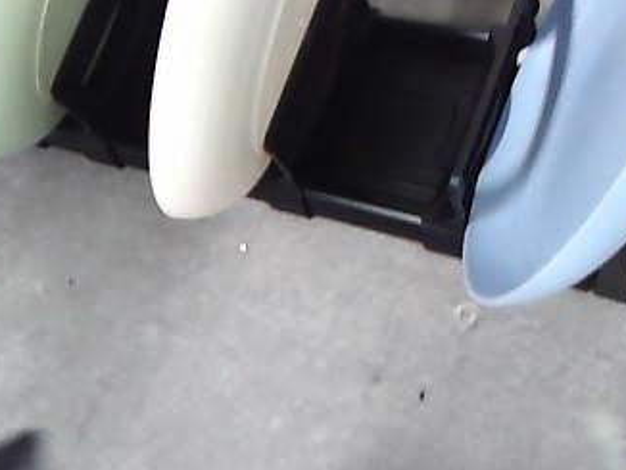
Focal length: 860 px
shallower of the table @ (x=177, y=403) and point (x=571, y=164): point (x=571, y=164)
shallower of point (x=146, y=269) and point (x=538, y=123): point (x=538, y=123)
measured depth of point (x=454, y=25) (centimeters): 44.9
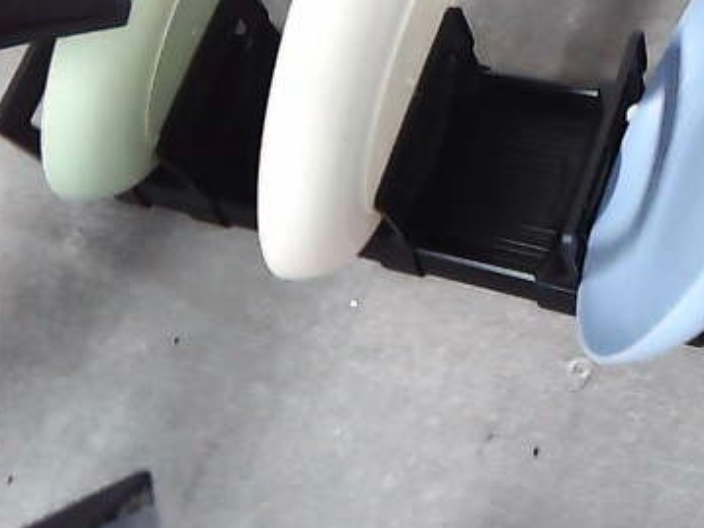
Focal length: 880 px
shallower of point (x=387, y=503) and point (x=655, y=275): point (x=655, y=275)
shallower of point (x=299, y=234) and point (x=126, y=12): point (x=299, y=234)
measured depth of point (x=67, y=419) (centimeters): 52.0
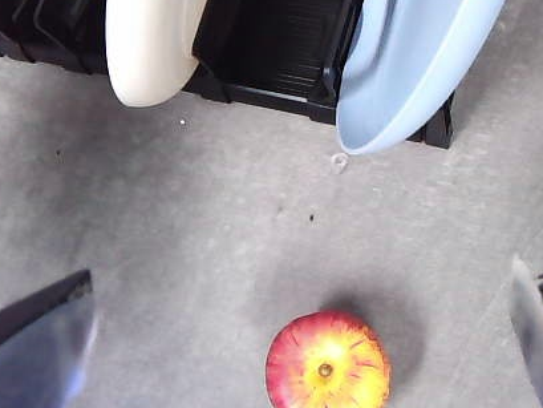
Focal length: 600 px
shallower of point (x=479, y=281) and point (x=303, y=16): point (x=479, y=281)
measured depth of point (x=474, y=336) (centimeters): 36.8
